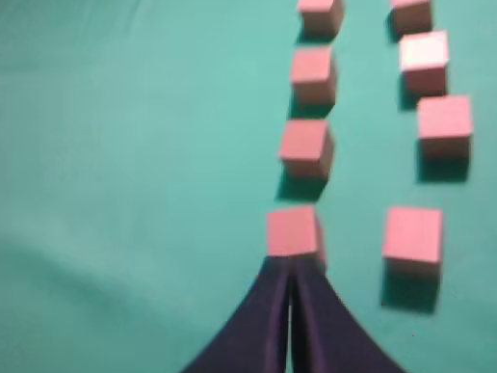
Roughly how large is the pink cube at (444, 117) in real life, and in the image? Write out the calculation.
Actual span ≈ 3.8 cm
Edges: (443, 96), (447, 156)
Apparent span = √((447 − 443)² + (156 − 96)²) = 60 px
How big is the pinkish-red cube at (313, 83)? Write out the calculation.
Actual span ≈ 4.3 cm
Edges: (313, 47), (313, 104)
Apparent span = 104 − 47 = 57 px
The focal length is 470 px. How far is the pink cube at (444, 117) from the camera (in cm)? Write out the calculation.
Depth = focal length × actual span ÷ apparent span = 470 × 3.8 ÷ 60 = 29.8 cm
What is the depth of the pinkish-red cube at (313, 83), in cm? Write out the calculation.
Depth = focal length × actual span ÷ apparent span = 470 × 4.3 ÷ 57 = 35.5 cm
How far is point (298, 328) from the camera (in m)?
0.097
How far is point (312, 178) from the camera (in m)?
0.331
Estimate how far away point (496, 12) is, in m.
0.379
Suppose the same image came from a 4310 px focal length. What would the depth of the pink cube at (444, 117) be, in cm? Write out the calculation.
Depth = focal length × actual span ÷ apparent span = 4310 × 3.8 ÷ 60 = 273.0 cm
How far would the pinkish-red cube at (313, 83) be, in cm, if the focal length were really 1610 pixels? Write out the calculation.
Depth = focal length × actual span ÷ apparent span = 1610 × 4.3 ÷ 57 = 121.5 cm
